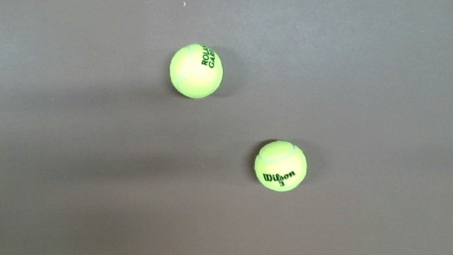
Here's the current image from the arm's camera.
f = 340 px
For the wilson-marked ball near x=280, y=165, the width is 68 mm.
